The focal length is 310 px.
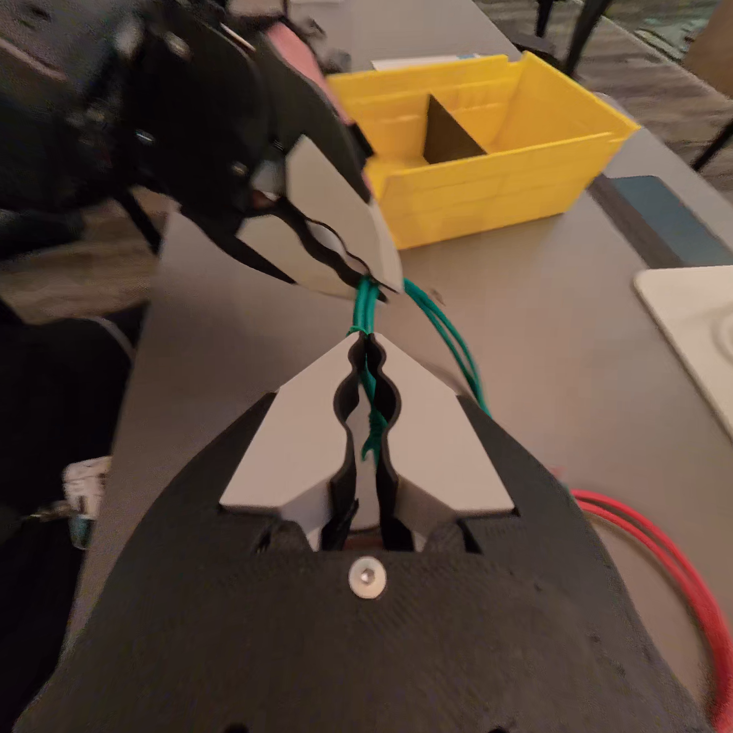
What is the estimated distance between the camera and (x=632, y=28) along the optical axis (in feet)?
8.861

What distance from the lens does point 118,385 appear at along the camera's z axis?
1.012 ft

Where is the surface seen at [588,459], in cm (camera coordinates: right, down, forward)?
(18.8, 7.9, 26.1)

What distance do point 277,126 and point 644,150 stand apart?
64.1 centimetres

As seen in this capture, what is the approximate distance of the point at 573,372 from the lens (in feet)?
0.984

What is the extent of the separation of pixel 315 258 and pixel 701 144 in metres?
2.907

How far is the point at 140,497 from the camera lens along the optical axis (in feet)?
0.789

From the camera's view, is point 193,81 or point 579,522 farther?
point 193,81

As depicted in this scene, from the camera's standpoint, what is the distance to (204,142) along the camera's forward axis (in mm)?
138

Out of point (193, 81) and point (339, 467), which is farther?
point (193, 81)

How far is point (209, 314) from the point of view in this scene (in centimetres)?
32.6

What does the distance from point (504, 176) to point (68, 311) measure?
157.7cm

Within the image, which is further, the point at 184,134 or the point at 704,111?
the point at 704,111

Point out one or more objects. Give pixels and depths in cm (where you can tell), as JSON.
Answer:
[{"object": "yellow bin", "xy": [515, 190], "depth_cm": 34.6}, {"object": "green cord", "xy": [367, 307]}, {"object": "table", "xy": [535, 317], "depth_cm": 33.1}]

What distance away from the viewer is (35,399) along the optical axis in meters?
0.250

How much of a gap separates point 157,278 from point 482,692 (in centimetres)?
42.3

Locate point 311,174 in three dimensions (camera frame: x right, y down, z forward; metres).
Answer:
(-0.026, -0.091, 0.145)

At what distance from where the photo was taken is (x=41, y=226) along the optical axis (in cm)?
32.3
